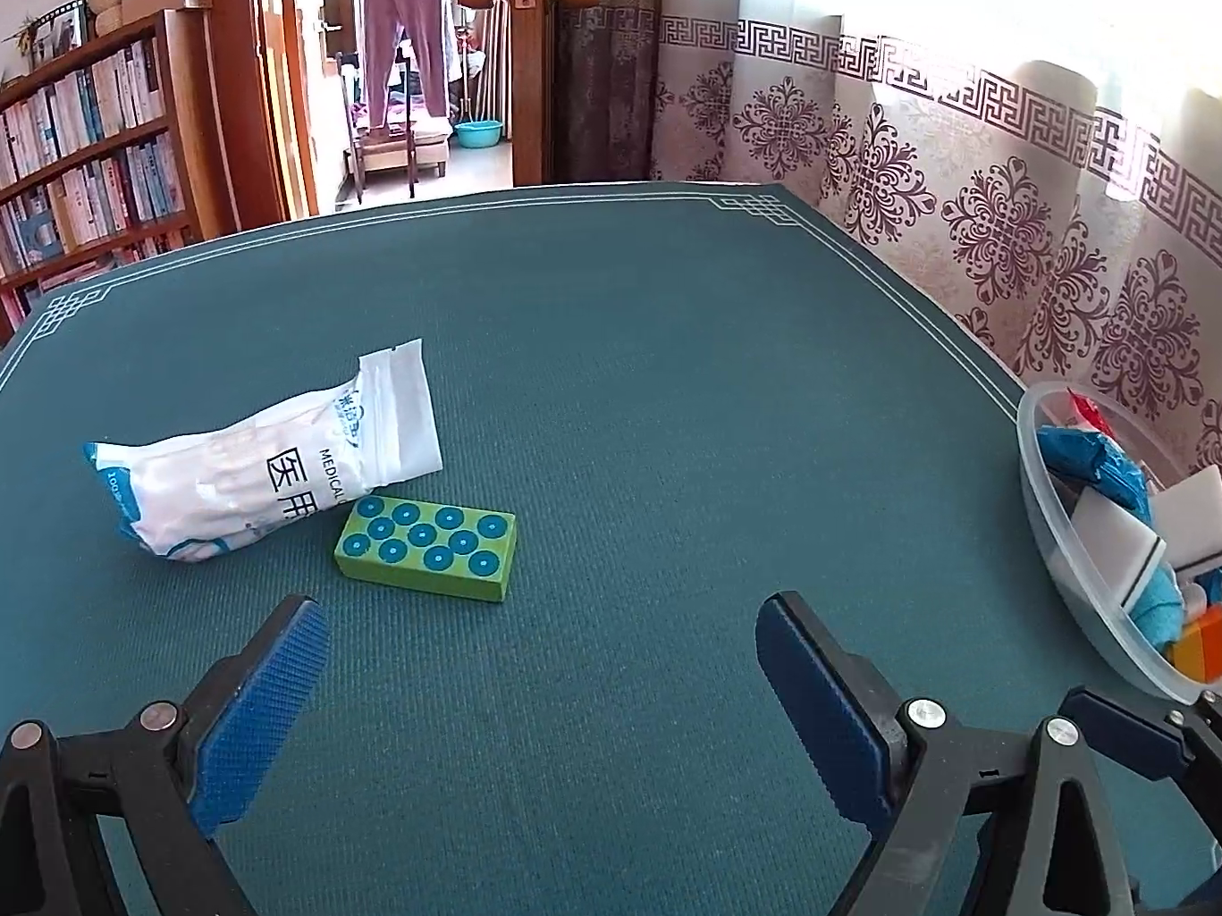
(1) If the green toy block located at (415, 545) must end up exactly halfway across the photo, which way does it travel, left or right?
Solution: Right.
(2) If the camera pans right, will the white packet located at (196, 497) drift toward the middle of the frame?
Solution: No.
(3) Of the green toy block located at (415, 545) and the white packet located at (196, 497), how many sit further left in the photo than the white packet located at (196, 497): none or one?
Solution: None.
